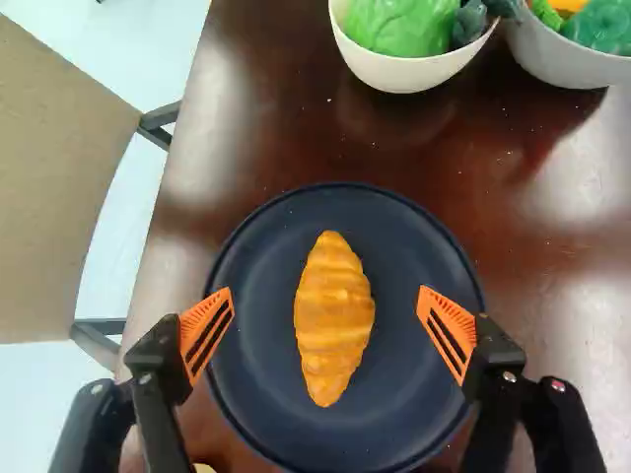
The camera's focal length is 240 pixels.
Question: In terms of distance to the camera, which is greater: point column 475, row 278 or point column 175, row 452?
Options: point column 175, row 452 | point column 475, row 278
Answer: point column 475, row 278

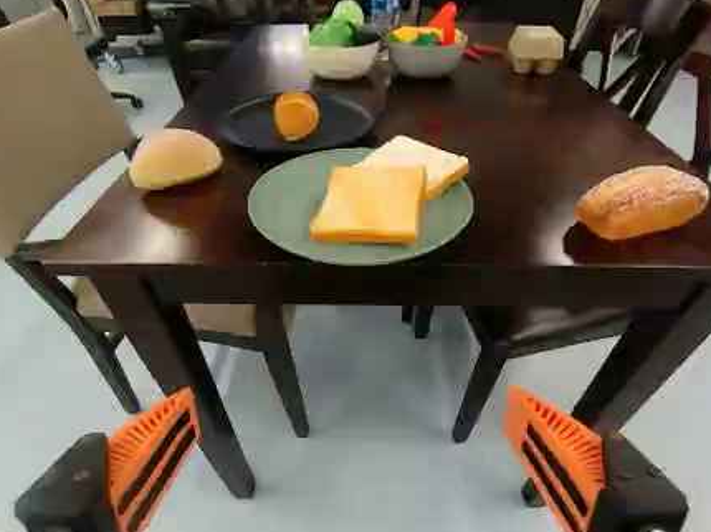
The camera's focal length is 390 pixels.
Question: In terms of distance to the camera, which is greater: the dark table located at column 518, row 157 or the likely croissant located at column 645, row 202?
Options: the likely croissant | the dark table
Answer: the dark table

